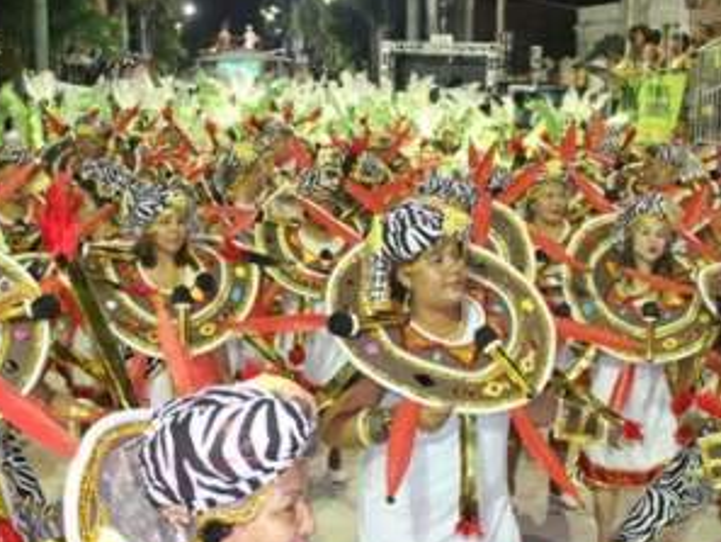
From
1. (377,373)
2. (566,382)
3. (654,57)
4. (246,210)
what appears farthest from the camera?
(654,57)

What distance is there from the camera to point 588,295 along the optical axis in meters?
6.30

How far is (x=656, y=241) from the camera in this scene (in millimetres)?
6253

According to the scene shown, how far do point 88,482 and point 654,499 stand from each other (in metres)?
3.21

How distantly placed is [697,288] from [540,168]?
2884mm

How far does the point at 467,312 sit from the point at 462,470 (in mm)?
470

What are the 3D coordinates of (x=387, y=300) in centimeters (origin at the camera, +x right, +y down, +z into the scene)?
(8, 9, 446)

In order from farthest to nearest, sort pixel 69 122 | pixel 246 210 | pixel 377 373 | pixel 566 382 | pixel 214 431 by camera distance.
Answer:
pixel 69 122 → pixel 246 210 → pixel 566 382 → pixel 377 373 → pixel 214 431

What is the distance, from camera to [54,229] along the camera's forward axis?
487 centimetres

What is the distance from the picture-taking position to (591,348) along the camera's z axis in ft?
21.3

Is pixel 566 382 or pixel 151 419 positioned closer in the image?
pixel 151 419

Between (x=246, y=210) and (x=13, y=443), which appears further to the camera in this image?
(x=246, y=210)

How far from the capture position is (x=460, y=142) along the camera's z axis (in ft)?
41.9

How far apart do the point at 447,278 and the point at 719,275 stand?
1.60 metres

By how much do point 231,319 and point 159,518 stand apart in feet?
12.2

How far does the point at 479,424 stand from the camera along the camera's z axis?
4470 millimetres

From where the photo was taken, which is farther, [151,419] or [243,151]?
[243,151]

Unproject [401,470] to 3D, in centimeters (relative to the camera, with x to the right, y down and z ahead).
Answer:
(11, 55, 414)

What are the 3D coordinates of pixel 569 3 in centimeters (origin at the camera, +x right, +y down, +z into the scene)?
(670, -861, 4904)

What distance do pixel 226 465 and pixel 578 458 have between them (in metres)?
4.61

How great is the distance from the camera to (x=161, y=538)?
7.63 feet

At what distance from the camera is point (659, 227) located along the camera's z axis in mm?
6278

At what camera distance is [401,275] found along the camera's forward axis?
4.44 metres
